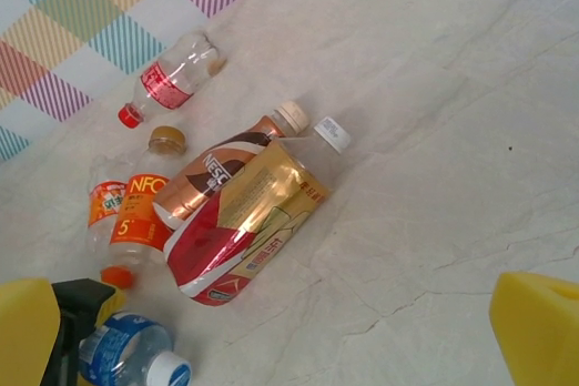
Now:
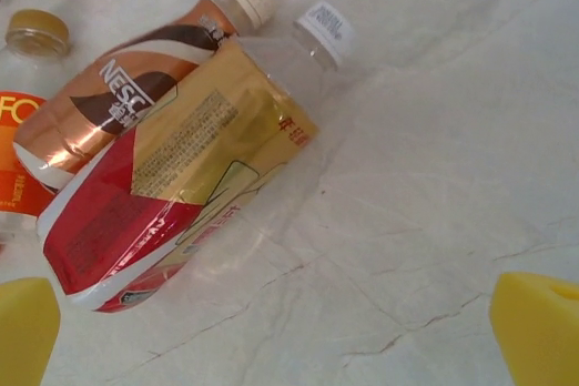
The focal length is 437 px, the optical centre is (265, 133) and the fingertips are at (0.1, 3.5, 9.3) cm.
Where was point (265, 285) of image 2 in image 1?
[298, 294]
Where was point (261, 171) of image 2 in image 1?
[291, 215]
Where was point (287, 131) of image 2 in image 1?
[305, 190]
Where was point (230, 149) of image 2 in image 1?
[272, 200]
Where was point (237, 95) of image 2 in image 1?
[276, 170]
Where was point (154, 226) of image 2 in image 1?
[229, 245]
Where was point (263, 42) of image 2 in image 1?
[292, 140]
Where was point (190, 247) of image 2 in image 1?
[251, 265]
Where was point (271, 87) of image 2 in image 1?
[294, 164]
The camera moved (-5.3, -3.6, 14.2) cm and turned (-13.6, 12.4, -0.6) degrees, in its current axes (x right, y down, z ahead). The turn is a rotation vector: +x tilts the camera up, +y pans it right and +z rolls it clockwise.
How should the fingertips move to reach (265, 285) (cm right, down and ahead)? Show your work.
Same point in image 1: (298, 294)
Lens distortion: small
Without the rotation = (298, 294) rotated by (13.6, -12.4, 0.6) degrees = (202, 184)
Shift in y = 184 - 285 = -101 px
Pixels from centre = 184 - 133 = 51 px
Depth = (focal length * move down - pixels from centre * move ahead) / shift = (437 * (-3.6) - 51 * 14.2) / (-101) = (-1573.2 - 724.2) / (-101) = -2297.4 / (-101) = 22.7 cm
Right of the camera = (x - centre x) * depth / focal length = (265 - 265) * 22.7 / 437 = 0.0 cm
Down from the camera = (y - centre y) * depth / focal length = (285 - 133) * 22.7 / 437 = 7.9 cm
Offset = (right, down, depth) - fingertips = (0.0, 7.9, 22.7) - (0.1, 3.5, 9.3) = (-0.1, 4.4, 13.4) cm
Is that point where the fingertips would close? no
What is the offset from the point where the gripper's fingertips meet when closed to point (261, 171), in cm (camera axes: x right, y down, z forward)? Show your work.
Same point in image 1: (291, 215)
Lens distortion: small
Without the rotation = (291, 215) rotated by (13.6, -12.4, 0.6) degrees = (195, 110)
Shift in x = 195 - 261 = -66 px
Pixels from centre = 195 - 265 = -70 px
Depth = (focal length * move right - pixels from centre * move ahead) / shift = (437 * (-5.3) - (-70) * 14.2) / (-66) = (-2316.1 - (-994)) / (-66) = -1322.1 / (-66) = 20.0 cm
Right of the camera = (x - centre x) * depth / focal length = (261 - 265) * 20.0 / 437 = -0.2 cm
Down from the camera = (y - centre y) * depth / focal length = (171 - 133) * 20.0 / 437 = 1.7 cm
Offset = (right, down, depth) - fingertips = (-0.2, 1.7, 20.0) - (0.1, 3.5, 9.3) = (-0.3, -1.8, 10.7) cm
Is that point where the fingertips would close? no
